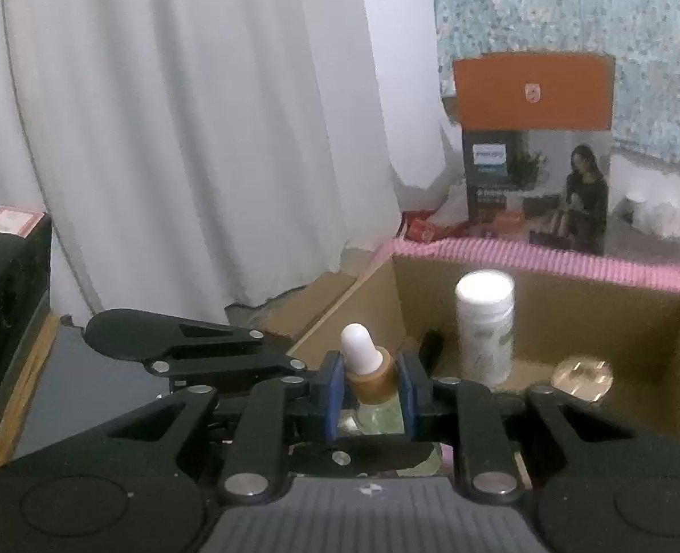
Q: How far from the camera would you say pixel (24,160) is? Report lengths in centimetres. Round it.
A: Around 81 cm.
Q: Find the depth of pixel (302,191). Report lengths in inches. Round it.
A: Around 58 in.
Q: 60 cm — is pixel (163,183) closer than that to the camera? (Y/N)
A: N.
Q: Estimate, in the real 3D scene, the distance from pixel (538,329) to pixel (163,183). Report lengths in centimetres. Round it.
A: Around 108 cm.
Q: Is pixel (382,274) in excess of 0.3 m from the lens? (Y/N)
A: Y.
